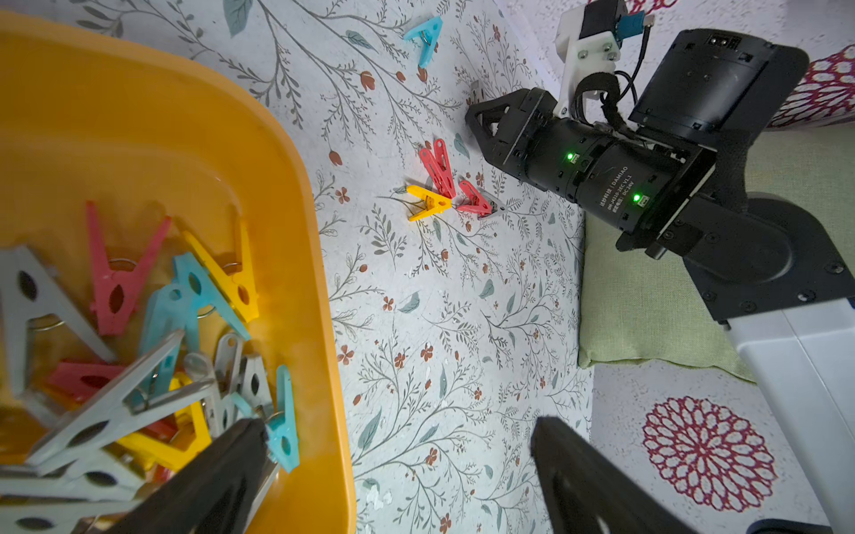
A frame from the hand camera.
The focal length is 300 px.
[request] fingertips to the grey clothespin at pixel (105, 419) under 30 centimetres? Write 1 for yes and 0 for no.
[reply] 1
[request] With 70 centimetres more along my pointing direction, would I still be short of the teal clothespin at pixel (425, 32)? Write 1 for yes and 0 for no.
[reply] 0
[request] Say whether the arm needs to shift left or right to align with the teal clothespin at pixel (425, 32).
[reply] right
